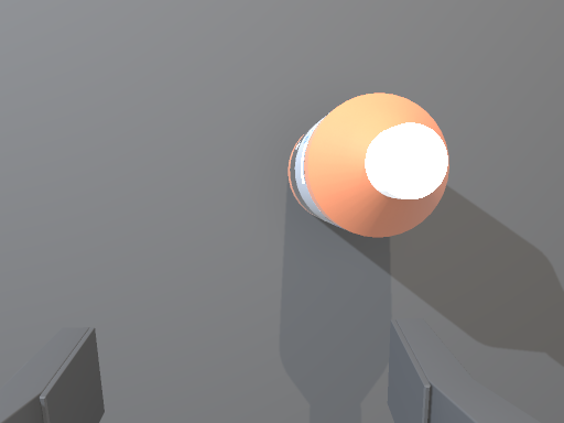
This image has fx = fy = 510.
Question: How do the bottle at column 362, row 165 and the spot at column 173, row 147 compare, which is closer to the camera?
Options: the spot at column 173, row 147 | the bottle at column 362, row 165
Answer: the bottle at column 362, row 165

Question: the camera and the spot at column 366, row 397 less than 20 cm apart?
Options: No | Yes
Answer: No

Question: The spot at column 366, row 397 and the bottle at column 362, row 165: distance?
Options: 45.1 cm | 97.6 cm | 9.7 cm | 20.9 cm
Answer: 20.9 cm

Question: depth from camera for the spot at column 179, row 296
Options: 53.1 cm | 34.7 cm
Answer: 34.7 cm

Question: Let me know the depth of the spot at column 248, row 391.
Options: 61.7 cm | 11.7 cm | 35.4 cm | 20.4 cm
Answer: 35.4 cm

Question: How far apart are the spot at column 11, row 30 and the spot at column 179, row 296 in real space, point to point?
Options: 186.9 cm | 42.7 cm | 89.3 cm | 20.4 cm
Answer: 20.4 cm

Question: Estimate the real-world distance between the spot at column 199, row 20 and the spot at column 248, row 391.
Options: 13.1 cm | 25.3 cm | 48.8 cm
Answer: 25.3 cm

